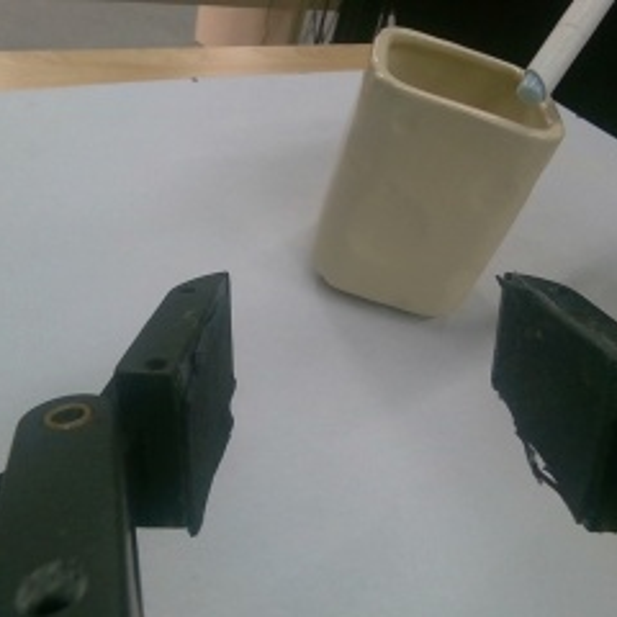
Which direction, right or left, gets the cup near <451, 147> over to the white stick near <551, 52>? Return JSON. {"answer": "right"}
The white stick near <551, 52> won't move. To reach it, does the cup near <451, 147> go up or down in the image? Return JSON. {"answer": "up"}
is the cup near <451, 147> narrow enough for a gripper opening of 50 mm? Return JSON. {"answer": false}
